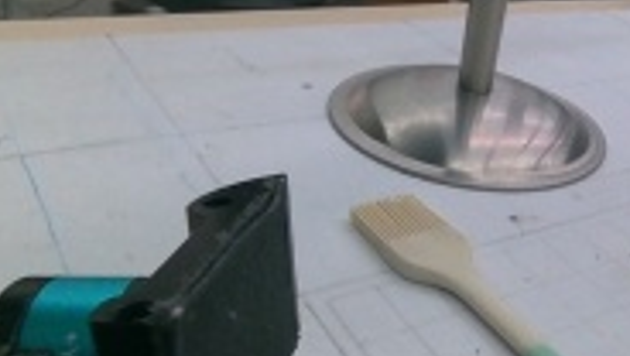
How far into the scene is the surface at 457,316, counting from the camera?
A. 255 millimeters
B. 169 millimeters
A

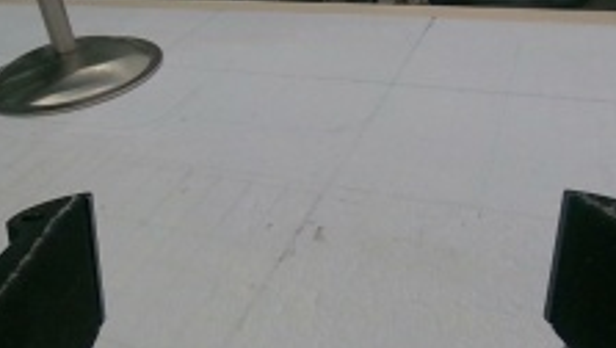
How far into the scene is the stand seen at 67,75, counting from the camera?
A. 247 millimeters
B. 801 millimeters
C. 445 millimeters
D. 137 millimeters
C

